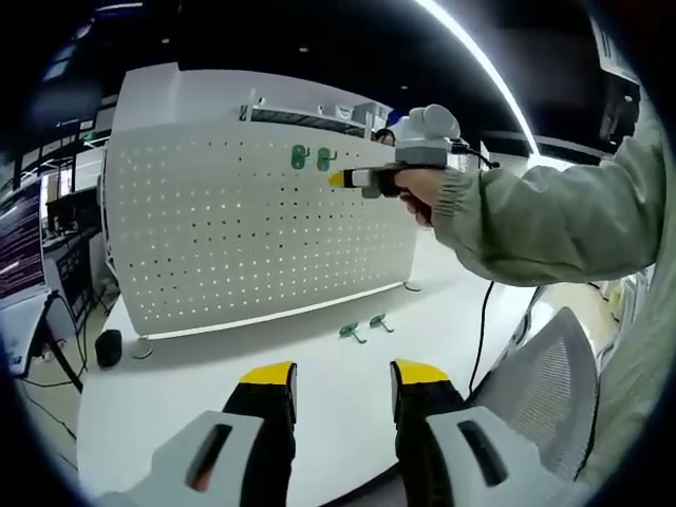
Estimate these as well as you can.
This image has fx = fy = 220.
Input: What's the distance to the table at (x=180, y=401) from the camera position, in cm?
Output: Approximately 19.9 cm.
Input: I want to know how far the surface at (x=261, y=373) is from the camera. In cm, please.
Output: About 9.0 cm from the camera.
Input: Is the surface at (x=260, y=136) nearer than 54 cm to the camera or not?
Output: yes
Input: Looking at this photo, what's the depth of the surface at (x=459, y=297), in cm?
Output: 57.9 cm, roughly.
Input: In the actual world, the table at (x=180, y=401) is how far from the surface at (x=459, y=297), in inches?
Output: They're about 27.1 in apart.
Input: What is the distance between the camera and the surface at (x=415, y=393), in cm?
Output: I'd estimate 7.3 cm.
